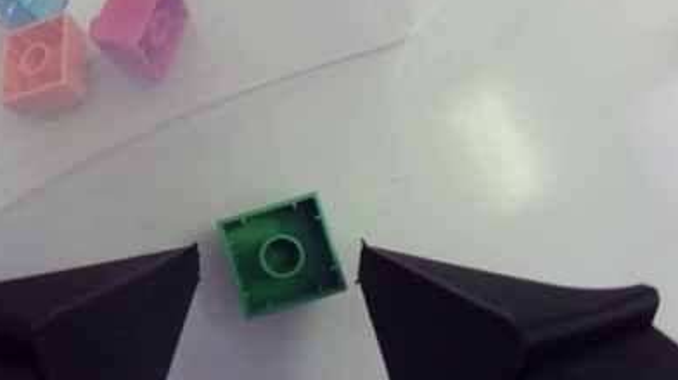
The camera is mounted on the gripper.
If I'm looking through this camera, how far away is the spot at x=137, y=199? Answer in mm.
Around 129mm
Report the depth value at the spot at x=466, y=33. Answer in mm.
Around 155mm
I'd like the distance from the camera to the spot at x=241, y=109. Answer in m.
Around 0.138m
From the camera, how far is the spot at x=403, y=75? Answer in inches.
Around 5.8in
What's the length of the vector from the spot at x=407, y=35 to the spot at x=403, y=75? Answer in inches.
Around 0.7in
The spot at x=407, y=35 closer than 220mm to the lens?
Yes
